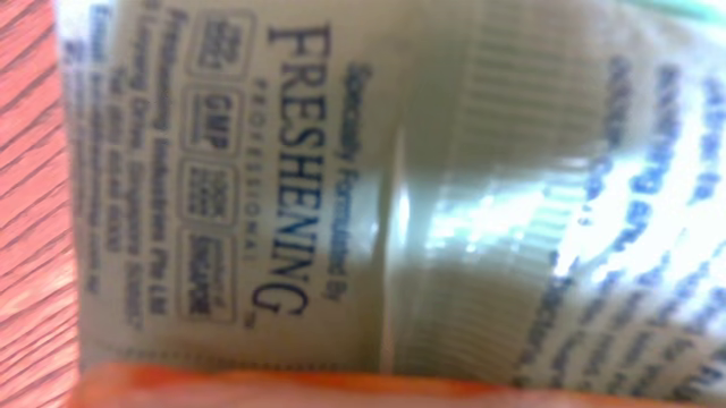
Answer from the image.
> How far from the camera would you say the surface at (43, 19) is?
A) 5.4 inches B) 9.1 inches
A)
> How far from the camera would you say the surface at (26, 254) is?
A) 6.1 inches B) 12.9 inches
A)
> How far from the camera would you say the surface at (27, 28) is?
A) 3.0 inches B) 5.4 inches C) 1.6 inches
B)
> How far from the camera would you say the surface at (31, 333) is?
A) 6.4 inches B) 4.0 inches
A)
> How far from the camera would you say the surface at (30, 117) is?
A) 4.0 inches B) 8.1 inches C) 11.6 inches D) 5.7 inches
D)
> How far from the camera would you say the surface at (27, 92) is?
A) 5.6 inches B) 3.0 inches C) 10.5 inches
A)
